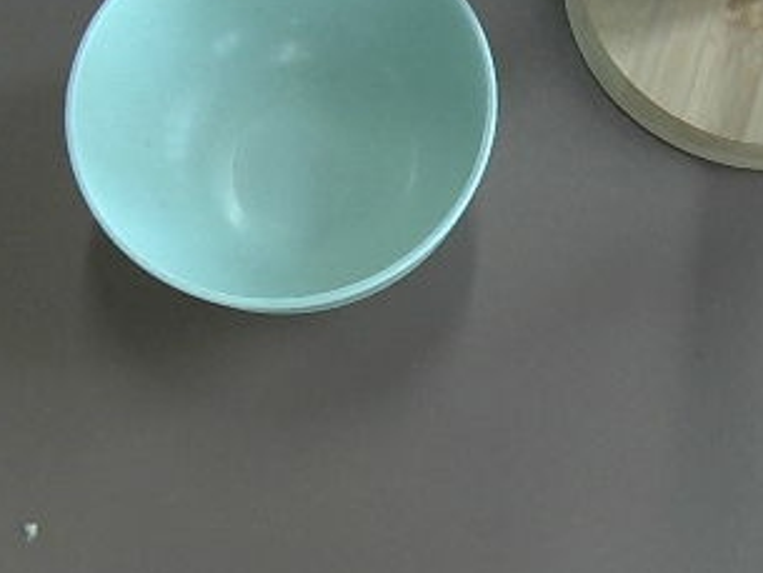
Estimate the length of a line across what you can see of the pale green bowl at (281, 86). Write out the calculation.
Actual size ≈ 13.4 cm
Edge pixels: (75, 58), (487, 161)
Size in the image = √((487 − 75)² + (161 − 58)²) = 425 px
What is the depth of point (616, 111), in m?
0.421
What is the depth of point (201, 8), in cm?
38.7
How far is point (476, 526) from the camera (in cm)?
38.9
